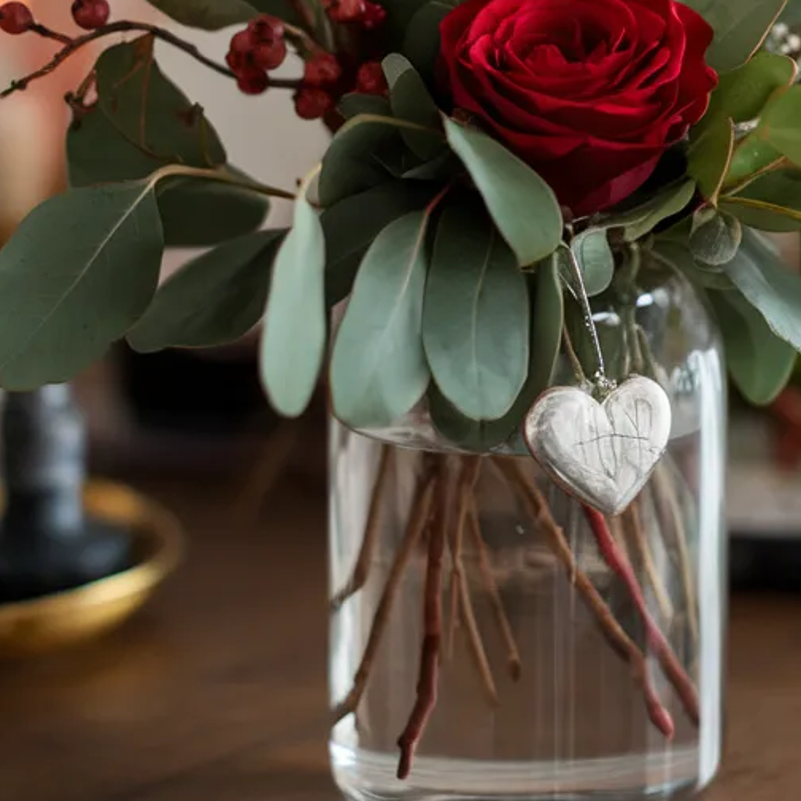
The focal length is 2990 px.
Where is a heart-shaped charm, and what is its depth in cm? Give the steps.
Location: (601, 441)
Edge pixels: (530, 448), (668, 433)
Apparent size = sqrt((668 - 530)**2 + (448 - 433)**2) = 139 px
Real size ~ 3.8 cm
Depth = focal length * real size / apparent size = 2990 * 3.8 / 139 = 81.7 cm
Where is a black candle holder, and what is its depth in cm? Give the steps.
Location: (43, 507)
Edge pixels: (37, 598), (50, 386)
Apparent size = sqrt((50 - 37)**2 + (598 - 386)**2) = 212 px
Real size ~ 7.6 cm
Depth = focal length * real size / apparent size = 2990 * 7.6 / 212 = 107.2 cm
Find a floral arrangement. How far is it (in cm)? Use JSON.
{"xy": [542, 83], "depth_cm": 81.5}
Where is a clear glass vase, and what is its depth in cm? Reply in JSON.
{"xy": [533, 614], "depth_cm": 87.1}
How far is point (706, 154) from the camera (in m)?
0.839
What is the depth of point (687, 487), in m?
0.896
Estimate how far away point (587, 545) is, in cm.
87.3
